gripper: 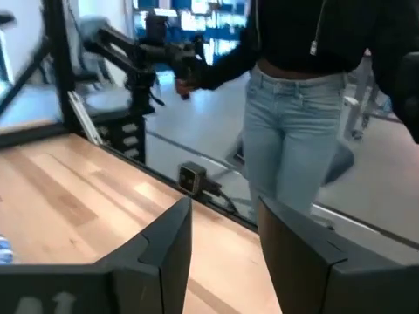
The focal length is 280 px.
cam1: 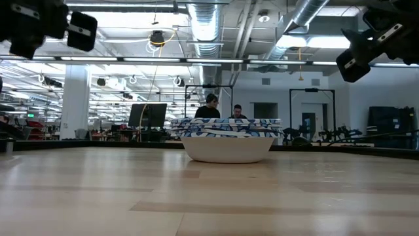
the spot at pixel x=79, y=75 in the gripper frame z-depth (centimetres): 272.9
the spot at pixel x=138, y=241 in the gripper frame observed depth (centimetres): 6.8
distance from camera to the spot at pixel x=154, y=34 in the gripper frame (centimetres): 84.0
